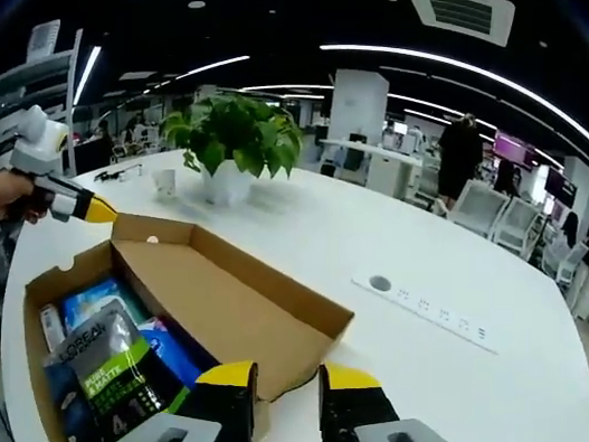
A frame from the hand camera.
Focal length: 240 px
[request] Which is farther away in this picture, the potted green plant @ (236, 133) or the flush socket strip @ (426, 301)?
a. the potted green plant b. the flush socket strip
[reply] a. the potted green plant
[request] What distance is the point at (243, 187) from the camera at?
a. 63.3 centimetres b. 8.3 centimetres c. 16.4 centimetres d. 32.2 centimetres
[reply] a. 63.3 centimetres
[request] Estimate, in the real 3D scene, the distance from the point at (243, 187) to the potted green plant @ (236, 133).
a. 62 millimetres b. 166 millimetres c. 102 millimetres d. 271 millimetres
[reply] b. 166 millimetres
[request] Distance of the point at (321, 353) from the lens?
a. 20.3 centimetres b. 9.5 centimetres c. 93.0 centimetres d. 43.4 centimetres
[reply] a. 20.3 centimetres
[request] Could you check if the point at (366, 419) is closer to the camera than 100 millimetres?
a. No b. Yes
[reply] b. Yes
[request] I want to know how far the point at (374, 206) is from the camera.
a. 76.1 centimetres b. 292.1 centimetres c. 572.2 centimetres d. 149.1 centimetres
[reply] a. 76.1 centimetres
